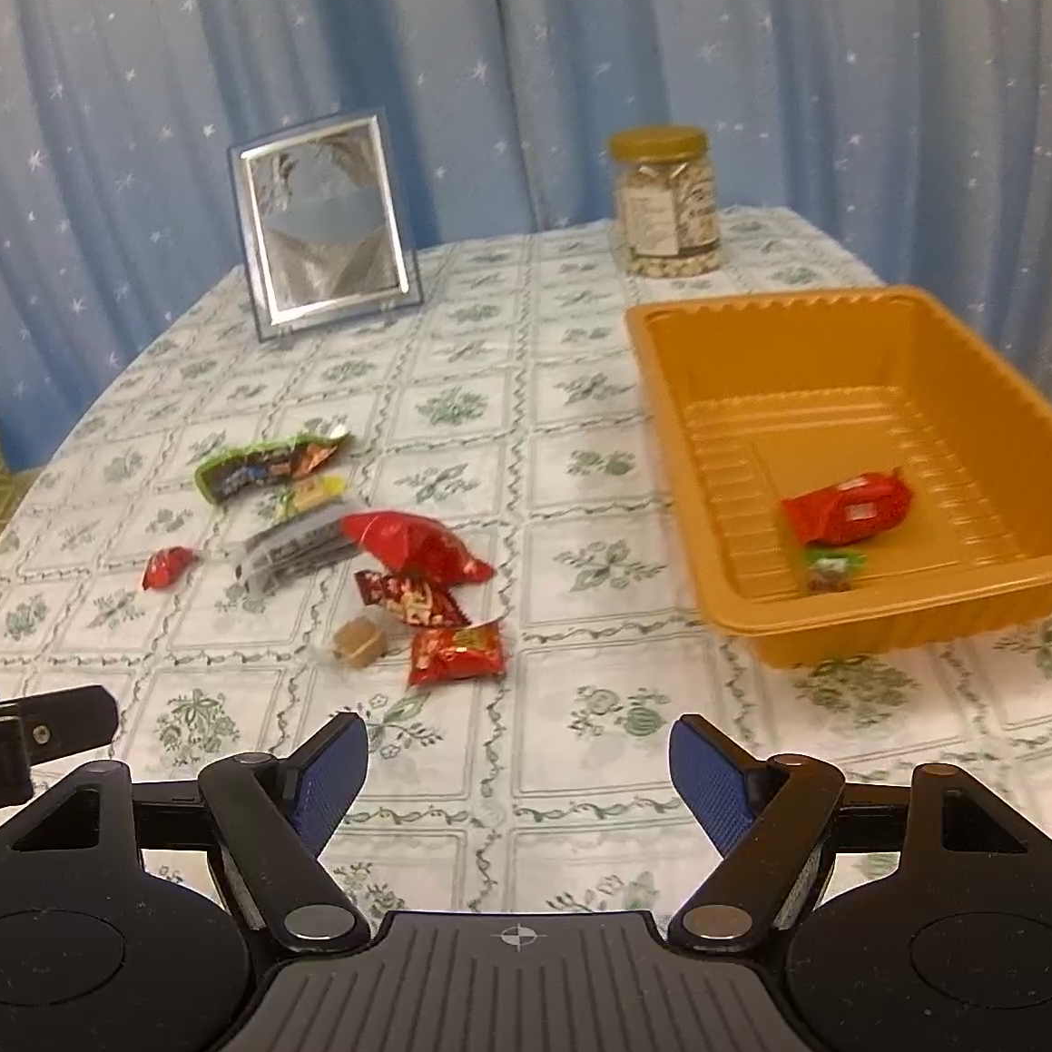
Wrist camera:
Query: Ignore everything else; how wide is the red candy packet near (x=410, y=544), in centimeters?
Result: ~2.8 centimeters.
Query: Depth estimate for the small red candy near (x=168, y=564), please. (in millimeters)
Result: ~383 millimeters.
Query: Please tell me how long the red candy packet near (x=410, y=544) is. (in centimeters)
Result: ~7.9 centimeters.
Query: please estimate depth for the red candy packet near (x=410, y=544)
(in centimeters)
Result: ~31.2 centimeters.
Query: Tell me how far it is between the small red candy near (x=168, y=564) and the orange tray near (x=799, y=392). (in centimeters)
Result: ~42.1 centimeters.
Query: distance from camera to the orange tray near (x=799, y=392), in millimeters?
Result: ~416 millimeters.
